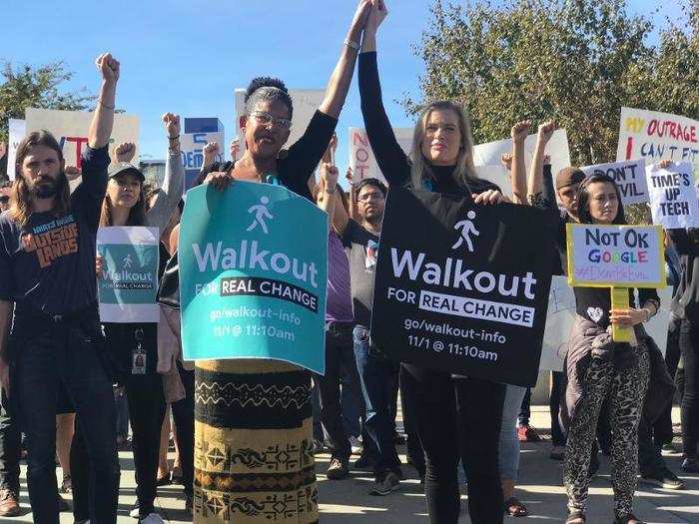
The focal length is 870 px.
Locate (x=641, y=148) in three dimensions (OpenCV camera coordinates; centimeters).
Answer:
(267, -104, 794)

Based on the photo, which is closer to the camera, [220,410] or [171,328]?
[220,410]

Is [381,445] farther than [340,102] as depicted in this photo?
Yes

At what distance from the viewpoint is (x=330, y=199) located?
545 cm

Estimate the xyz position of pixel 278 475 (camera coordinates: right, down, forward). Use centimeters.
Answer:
(-23, 70, 283)

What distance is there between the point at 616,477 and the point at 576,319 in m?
0.90

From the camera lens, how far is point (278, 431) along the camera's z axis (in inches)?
112

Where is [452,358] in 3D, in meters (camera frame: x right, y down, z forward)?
(0.40, 0.38, 3.39)

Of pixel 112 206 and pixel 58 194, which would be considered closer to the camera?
pixel 58 194

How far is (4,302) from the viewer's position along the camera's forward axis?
13.3 ft

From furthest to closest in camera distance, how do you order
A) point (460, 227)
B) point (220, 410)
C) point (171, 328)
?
point (171, 328)
point (460, 227)
point (220, 410)

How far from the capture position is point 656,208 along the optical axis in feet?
22.3

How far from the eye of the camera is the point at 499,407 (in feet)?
11.2

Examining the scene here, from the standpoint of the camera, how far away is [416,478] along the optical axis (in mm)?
6117

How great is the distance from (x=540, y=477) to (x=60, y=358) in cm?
363

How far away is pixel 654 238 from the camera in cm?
489

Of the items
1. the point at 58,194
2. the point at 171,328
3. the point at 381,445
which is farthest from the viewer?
the point at 381,445

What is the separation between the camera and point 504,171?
7785mm

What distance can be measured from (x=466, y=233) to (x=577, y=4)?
62.2 feet

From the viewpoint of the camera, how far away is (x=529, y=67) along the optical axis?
67.8 ft

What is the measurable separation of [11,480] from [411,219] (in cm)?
329

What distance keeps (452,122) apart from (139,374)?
2297 millimetres

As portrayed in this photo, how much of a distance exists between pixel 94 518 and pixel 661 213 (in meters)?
4.73
